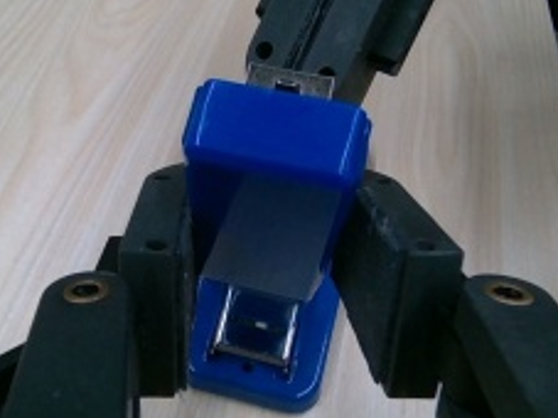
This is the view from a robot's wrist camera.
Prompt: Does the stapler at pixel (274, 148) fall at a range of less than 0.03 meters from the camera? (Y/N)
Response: N

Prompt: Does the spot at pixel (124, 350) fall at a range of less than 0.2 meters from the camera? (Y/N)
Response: Y

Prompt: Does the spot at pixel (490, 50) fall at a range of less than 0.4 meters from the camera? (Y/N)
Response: Y

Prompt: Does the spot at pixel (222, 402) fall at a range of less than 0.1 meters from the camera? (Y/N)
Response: N

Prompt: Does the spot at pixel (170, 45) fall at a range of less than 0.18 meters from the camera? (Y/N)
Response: N

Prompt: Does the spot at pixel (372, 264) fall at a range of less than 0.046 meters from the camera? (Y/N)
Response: N

